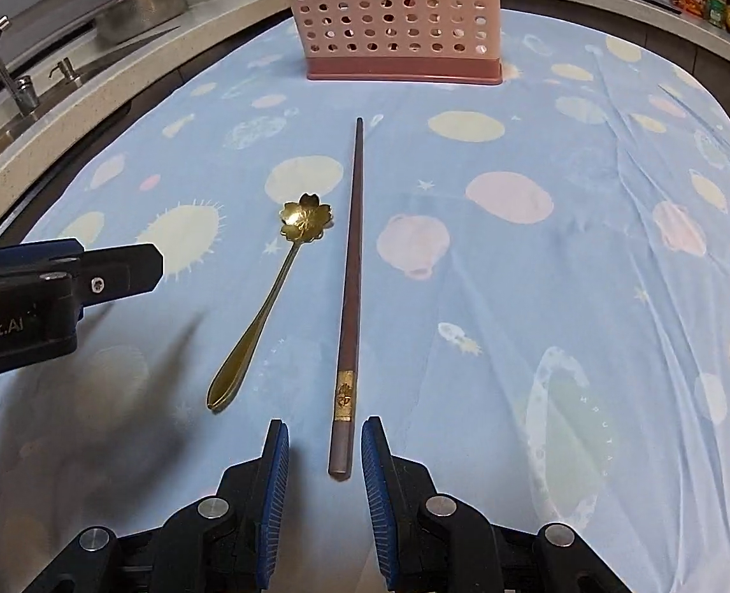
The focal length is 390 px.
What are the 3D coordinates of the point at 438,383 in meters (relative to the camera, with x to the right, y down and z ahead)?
(0.028, 0.032, 0.143)

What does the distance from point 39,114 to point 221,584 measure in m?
0.959

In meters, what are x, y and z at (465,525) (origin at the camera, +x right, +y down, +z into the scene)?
(0.022, 0.046, 0.070)

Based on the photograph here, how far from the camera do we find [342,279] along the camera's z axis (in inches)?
7.04

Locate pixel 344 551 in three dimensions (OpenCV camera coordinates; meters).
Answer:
(-0.005, 0.082, 0.108)

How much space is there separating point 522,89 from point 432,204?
188 millimetres

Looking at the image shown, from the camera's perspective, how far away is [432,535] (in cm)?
7.1

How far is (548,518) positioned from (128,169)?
1.231 ft

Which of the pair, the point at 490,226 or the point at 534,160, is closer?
the point at 490,226

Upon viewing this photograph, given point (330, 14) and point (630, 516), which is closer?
point (630, 516)

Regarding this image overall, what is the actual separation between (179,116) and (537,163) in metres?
0.327

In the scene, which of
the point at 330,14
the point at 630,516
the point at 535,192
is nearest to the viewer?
the point at 630,516

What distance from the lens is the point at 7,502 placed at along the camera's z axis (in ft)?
0.388

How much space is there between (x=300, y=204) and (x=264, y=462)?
14.2 centimetres

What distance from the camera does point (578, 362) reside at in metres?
0.140

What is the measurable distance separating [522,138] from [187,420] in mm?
256

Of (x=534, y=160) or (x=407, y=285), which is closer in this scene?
(x=407, y=285)

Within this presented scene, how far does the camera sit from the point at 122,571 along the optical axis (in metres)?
0.054

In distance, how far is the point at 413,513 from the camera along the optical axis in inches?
2.99

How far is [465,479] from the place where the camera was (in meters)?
0.119

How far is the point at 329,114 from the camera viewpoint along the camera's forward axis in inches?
11.14

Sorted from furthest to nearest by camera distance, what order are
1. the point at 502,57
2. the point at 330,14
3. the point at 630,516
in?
1. the point at 502,57
2. the point at 330,14
3. the point at 630,516

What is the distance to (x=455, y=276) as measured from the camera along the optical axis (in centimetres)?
17.2
